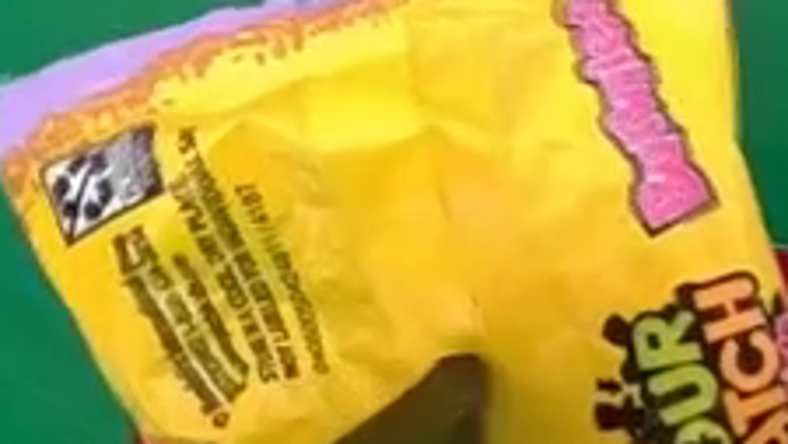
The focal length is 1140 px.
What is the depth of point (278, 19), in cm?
10.7
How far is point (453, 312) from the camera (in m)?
0.103
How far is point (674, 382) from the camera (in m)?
0.101
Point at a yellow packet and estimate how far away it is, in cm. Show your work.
Location: (401, 173)
Edge pixels: (105, 372), (757, 219)
Apparent size = sqrt((757 - 105)^2 + (372 - 219)^2) = 670 px
True size: about 6.4 cm
Depth = focal length * true size / apparent size = 1140 * 6.4 / 670 = 10.9 cm
